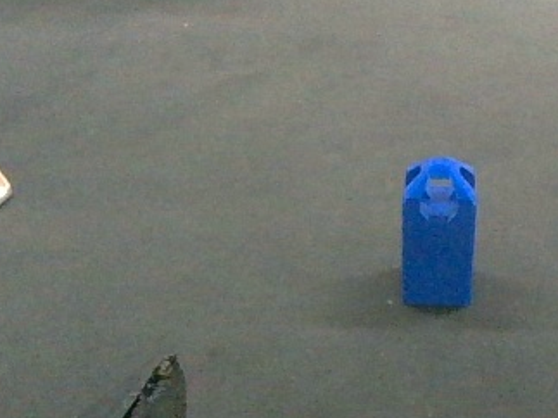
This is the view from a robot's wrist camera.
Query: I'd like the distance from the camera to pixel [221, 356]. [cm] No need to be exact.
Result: 43 cm, roughly.
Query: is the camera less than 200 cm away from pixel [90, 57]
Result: Yes.
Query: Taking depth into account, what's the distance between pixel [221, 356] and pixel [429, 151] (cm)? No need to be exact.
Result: They're about 33 cm apart.
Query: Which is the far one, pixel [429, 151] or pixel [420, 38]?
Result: Pixel [420, 38] sits farther back.
